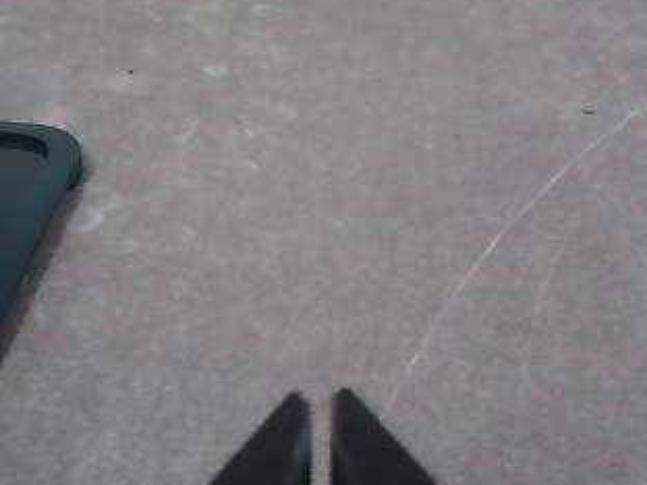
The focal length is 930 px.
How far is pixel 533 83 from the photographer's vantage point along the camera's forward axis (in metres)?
0.474

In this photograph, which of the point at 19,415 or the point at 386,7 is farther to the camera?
the point at 386,7

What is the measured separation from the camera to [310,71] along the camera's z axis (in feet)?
1.515

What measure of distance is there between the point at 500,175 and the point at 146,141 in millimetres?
152

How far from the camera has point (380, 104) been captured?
440 millimetres

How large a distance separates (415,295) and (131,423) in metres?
0.110

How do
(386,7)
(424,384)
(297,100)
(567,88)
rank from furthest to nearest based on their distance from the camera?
(386,7)
(567,88)
(297,100)
(424,384)

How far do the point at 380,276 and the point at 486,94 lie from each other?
163 millimetres

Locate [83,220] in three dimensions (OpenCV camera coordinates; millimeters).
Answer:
(-89, -8, 345)

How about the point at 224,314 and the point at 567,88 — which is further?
the point at 567,88

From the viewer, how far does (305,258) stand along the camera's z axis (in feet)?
1.115

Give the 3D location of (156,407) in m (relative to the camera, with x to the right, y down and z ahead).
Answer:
(-0.049, 0.048, 0.276)

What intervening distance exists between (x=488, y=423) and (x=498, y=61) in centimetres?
26.1

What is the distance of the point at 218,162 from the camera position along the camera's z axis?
38.6 cm

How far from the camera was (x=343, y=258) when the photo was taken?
342 mm

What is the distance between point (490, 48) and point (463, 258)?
0.635ft

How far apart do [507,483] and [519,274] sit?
0.099 metres

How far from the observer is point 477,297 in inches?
12.99

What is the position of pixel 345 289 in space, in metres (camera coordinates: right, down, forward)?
(0.008, 0.016, 0.327)

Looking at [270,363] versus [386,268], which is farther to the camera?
[386,268]

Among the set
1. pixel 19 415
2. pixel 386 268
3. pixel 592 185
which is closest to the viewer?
pixel 19 415

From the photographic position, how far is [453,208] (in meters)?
0.374

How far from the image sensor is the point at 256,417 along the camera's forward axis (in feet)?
0.906
